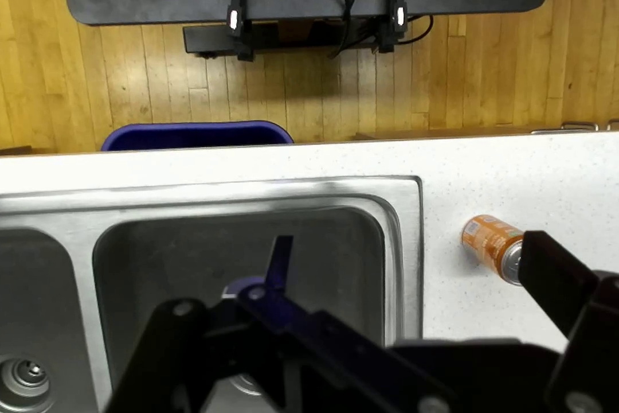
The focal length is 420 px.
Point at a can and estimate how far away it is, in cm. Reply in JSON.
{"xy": [489, 237], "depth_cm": 50.9}
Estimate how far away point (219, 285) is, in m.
0.644
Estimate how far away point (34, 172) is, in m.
0.467
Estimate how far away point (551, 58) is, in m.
1.354
